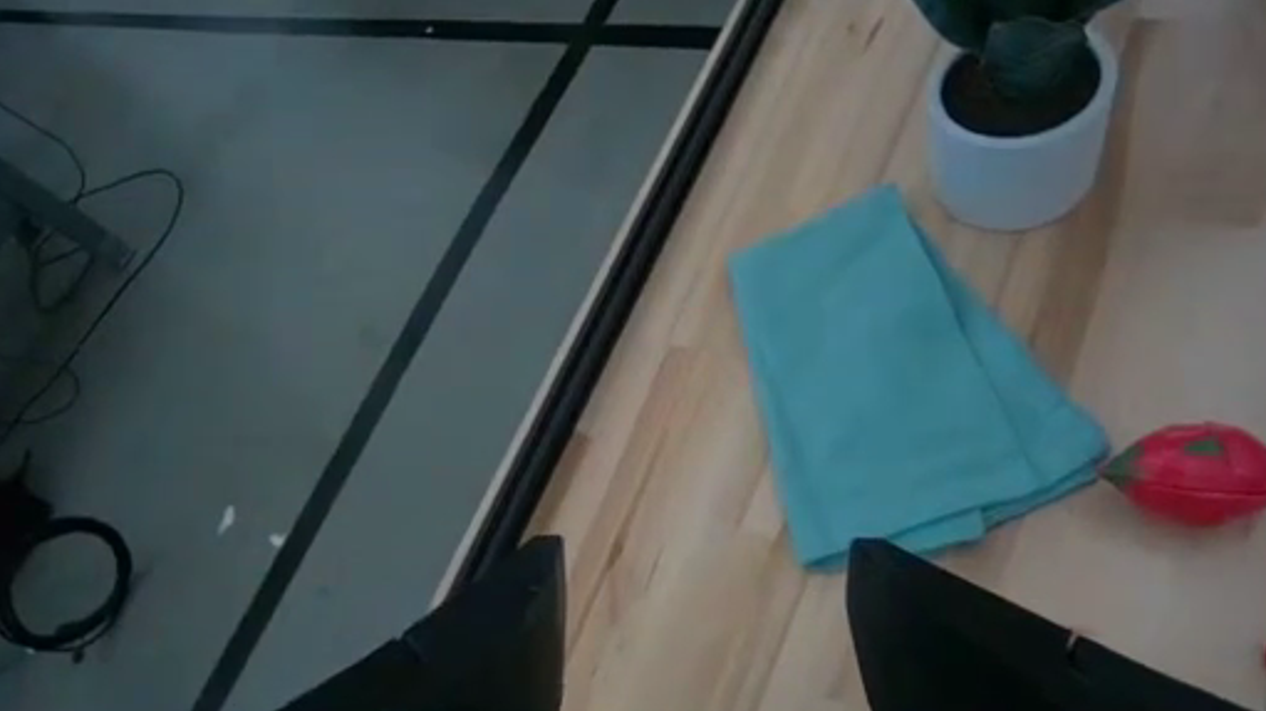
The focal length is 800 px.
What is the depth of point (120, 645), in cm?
172.6
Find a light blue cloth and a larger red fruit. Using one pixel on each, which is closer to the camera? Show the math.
Light blue cloth: at (930, 437), depth: about 43.8 cm
Larger red fruit: at (1200, 474), depth: about 35.4 cm
Comparison: 35.4 < 43.8
Closer to the camera: larger red fruit
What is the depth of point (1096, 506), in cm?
40.4
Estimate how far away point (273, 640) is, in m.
1.596
